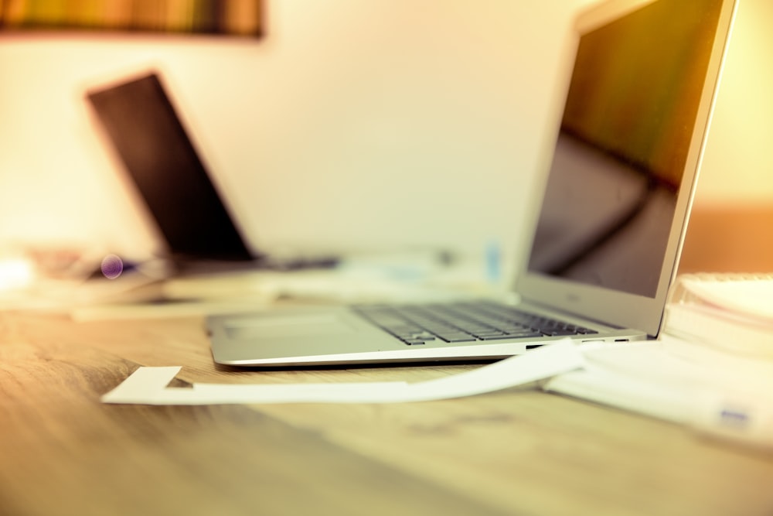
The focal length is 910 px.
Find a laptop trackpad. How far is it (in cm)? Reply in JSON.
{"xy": [287, 326], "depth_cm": 65.1}
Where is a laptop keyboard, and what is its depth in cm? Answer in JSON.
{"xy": [462, 322], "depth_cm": 61.8}
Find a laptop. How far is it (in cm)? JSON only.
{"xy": [176, 179], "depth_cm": 99.5}
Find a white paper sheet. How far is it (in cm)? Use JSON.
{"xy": [353, 394], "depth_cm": 48.5}
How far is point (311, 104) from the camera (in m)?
1.14
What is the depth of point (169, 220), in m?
1.04
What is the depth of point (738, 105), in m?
0.94
